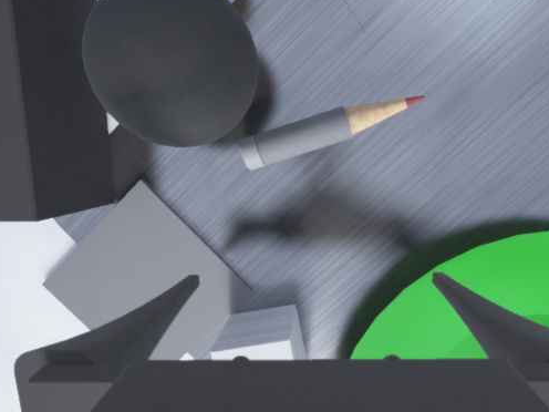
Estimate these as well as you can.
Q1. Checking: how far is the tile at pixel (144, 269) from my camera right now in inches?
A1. ~7.7 inches

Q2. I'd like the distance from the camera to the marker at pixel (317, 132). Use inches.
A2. ~6.3 inches

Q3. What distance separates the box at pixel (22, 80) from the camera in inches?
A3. ~5.4 inches

